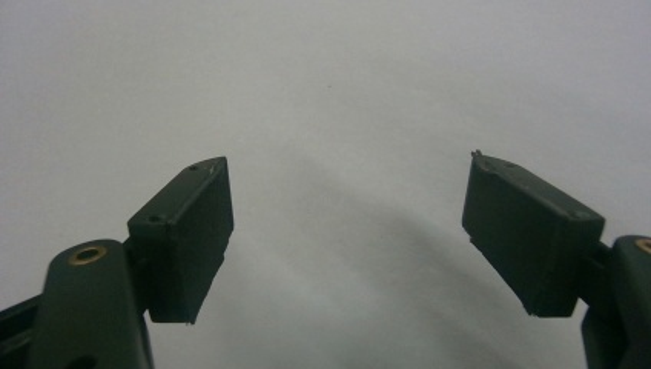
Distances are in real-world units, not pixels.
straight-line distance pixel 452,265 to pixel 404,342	3.9cm
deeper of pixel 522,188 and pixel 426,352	pixel 426,352
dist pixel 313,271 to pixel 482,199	8.9cm
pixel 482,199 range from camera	9.5cm
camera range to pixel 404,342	14.0cm
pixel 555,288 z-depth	7.5cm
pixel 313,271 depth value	15.8cm
